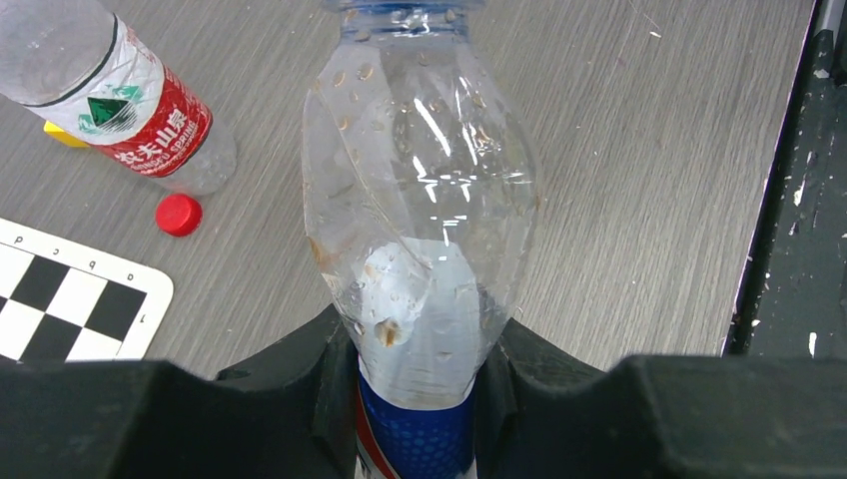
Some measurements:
How much is the width of the cap at pixel 181,210?
Answer: 1.3 in
As seen in the photo, which lies farther from the camera: the bottle at pixel 83,74 or the cap at pixel 181,210?
Answer: The cap
Not the pixel distance, the real one: how far is the bottle at pixel 83,74 from the cap at pixel 181,210?
Answer: 4.8 in
